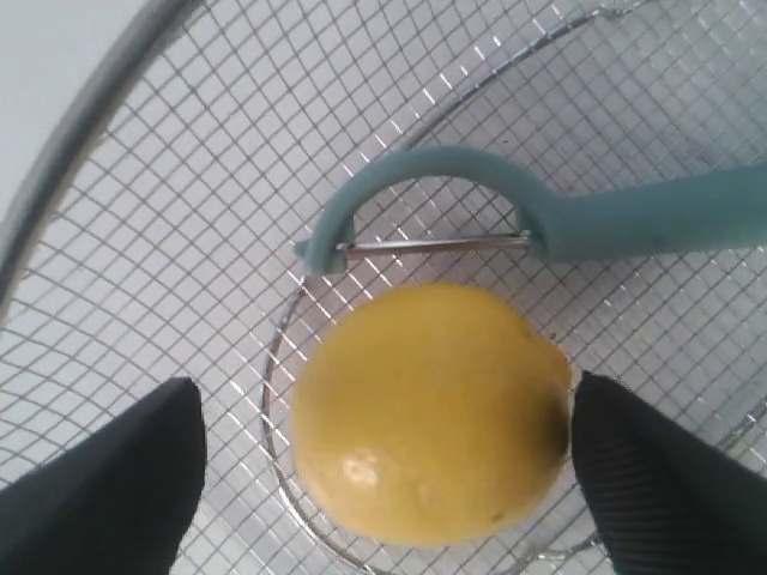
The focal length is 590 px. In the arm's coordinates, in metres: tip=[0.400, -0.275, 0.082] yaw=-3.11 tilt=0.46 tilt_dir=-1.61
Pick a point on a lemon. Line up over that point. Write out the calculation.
Lemon: pixel (426, 413)
Going straight down, the gripper lands at: (389, 418)
Gap right in the picture ≈ 0.006 m
Gap up in the picture ≈ 0.003 m
Picture right, in the arm's axes = (cos(yaw), sin(yaw)) = (cos(-3.11), sin(-3.11)) = (-1.000, -0.032)
Picture up, in the arm's axes = (-sin(yaw), cos(yaw)) = (0.032, -1.000)
Move = gap right × picture right + gap up × picture up = 0.006 × (-1.000, -0.032) + 0.003 × (0.032, -1.000) = (-0.006, -0.003) m
Goal = tip + move = (0.400, -0.275) + (-0.006, -0.003) = (0.394, -0.278) m
Distance to move = √((-0.006)² + (-0.003)²) = 0.007 m
Already lined up (within 0.02 m)? 0.007 < 0.02, so yes
